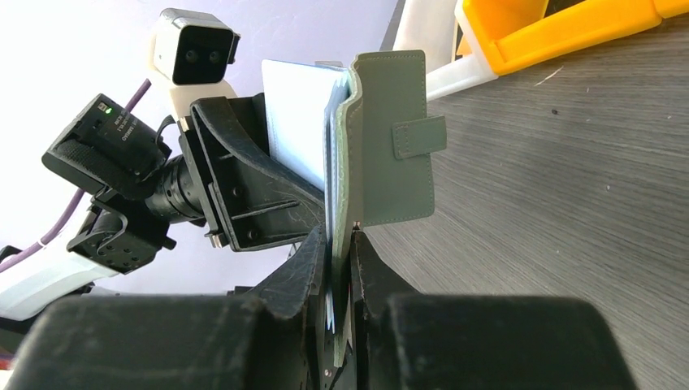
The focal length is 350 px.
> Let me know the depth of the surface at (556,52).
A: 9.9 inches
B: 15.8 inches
A
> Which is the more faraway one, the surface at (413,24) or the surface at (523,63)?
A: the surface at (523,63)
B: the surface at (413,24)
B
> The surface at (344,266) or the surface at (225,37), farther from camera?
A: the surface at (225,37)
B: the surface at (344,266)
A
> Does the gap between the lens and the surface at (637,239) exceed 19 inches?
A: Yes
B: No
B
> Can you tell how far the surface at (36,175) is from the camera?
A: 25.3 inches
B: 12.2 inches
A
